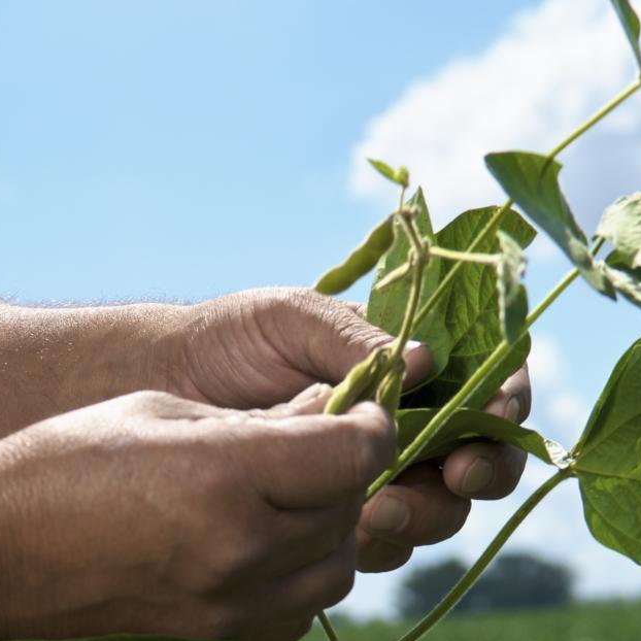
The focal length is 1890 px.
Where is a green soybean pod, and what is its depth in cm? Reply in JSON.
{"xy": [359, 260], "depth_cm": 64.8}
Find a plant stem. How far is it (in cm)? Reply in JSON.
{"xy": [408, 634], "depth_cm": 70.4}
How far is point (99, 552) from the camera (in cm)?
65.2
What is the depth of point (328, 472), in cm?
64.6
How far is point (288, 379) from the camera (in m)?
0.945
